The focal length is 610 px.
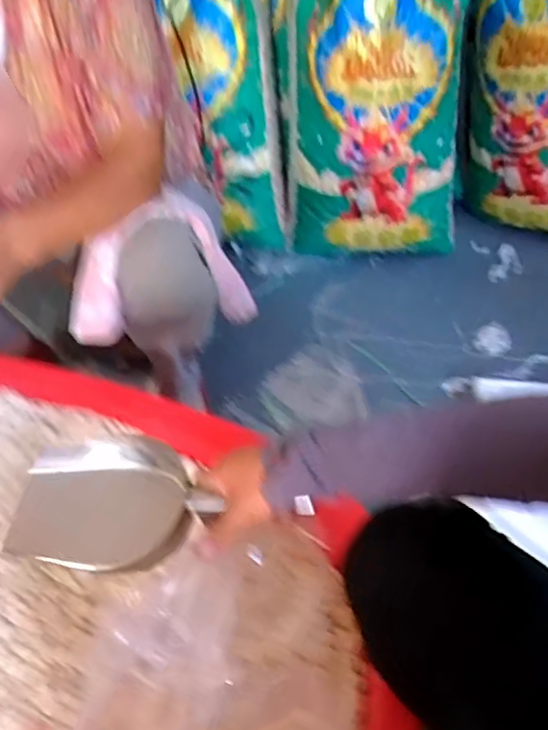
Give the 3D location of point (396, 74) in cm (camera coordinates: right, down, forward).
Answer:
(20.6, -47.8, 104.2)

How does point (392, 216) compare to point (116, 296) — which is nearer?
point (116, 296)

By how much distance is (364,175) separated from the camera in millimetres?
1170

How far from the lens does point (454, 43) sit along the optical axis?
40.64 inches

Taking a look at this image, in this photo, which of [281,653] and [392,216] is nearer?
[281,653]

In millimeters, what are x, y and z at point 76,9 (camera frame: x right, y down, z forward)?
(-215, -387, 713)

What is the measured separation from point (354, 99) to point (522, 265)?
1.574 ft

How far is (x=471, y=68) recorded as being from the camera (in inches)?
44.89

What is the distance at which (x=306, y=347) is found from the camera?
115.5 centimetres

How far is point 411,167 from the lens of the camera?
1.15 metres

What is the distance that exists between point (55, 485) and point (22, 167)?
0.52 metres

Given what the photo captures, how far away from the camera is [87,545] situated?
54.6 cm

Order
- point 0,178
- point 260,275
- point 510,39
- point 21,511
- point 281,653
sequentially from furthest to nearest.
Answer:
point 260,275
point 510,39
point 0,178
point 281,653
point 21,511

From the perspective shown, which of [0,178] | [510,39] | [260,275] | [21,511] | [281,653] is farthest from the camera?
[260,275]

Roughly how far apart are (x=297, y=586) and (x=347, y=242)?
0.79 metres

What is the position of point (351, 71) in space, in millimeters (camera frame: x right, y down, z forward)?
(129, -478, 1036)

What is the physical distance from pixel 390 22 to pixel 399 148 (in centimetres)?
20.0

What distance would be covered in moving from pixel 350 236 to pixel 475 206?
0.31 meters

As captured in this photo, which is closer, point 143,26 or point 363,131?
point 143,26

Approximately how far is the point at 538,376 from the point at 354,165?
51.2cm

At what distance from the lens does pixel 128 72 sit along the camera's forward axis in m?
0.74

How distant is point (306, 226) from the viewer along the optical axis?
1.27 meters

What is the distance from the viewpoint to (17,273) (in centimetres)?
65.5
